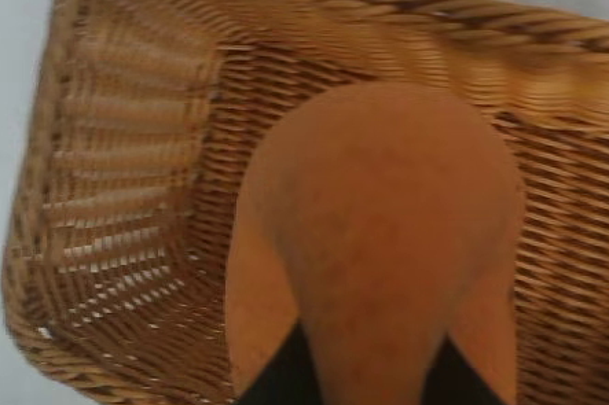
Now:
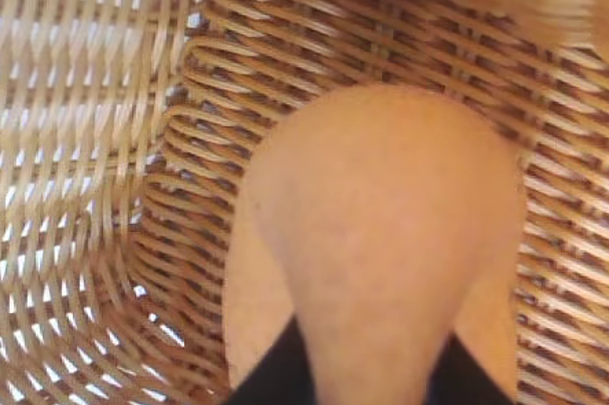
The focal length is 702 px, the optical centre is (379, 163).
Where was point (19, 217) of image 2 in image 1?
[125, 209]
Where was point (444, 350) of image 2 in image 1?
on the gripper
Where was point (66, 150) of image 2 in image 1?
[149, 170]
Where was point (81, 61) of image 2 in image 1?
[155, 119]
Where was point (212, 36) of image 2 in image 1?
[224, 101]
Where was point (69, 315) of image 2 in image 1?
[154, 269]
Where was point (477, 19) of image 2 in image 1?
[359, 74]
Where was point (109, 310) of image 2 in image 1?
[177, 268]
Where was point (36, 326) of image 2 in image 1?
[135, 274]
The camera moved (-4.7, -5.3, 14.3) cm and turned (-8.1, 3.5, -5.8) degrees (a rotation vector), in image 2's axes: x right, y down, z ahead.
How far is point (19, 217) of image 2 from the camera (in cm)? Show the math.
Same point in image 1: (125, 209)
Lens distortion: small
With the camera's turn undone = (125, 209) rotated by (8.1, -3.5, 5.8) degrees = (76, 81)
Disparity in y = 81 - 217 = -136 px
Pixels from centre = 81 - 163 = -82 px
Depth = (focal length * move down - pixels from centre * move ahead) / disparity = (702 * (-5.3) - (-82) * 14.3) / (-136) = (-3720.6 - (-1172.6)) / (-136) = -2548 / (-136) = 18.7 cm
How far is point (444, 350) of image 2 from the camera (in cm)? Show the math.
Same point in image 1: it moves with the camera, so can't triangulate
Estimated depth ≈ 9.5 cm
